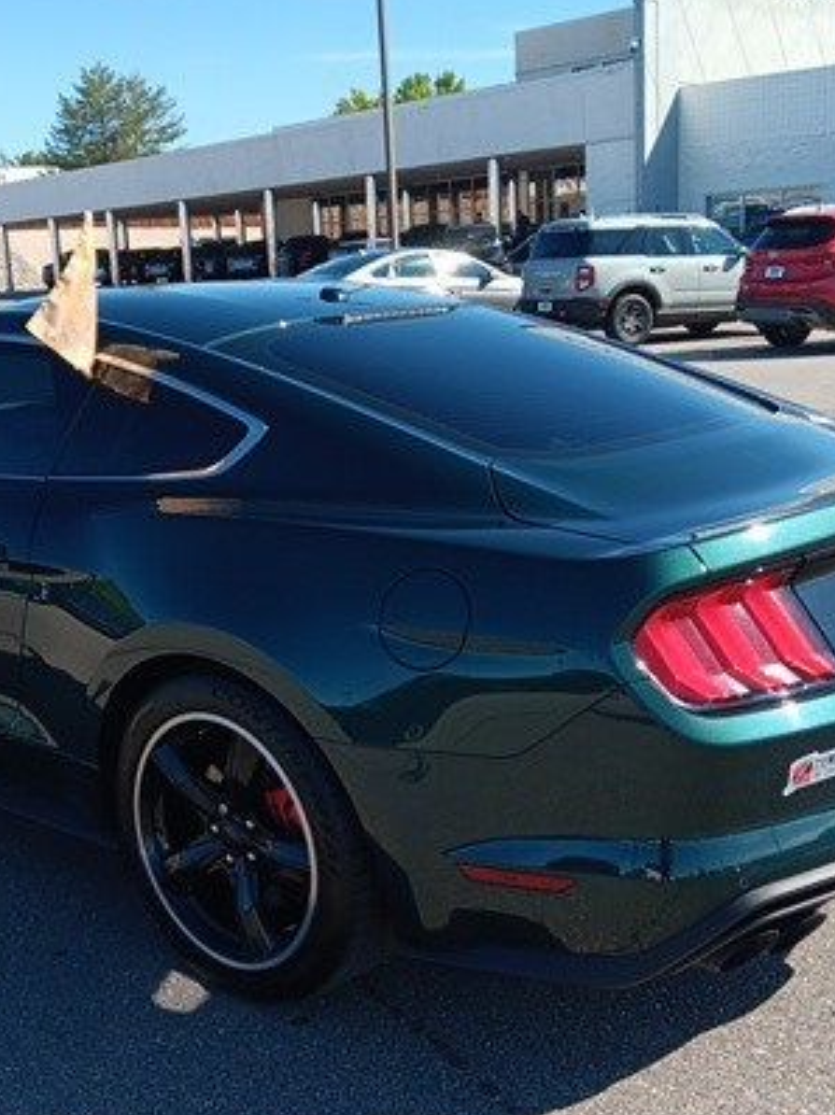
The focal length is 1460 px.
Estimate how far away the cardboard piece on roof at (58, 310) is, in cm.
373.0
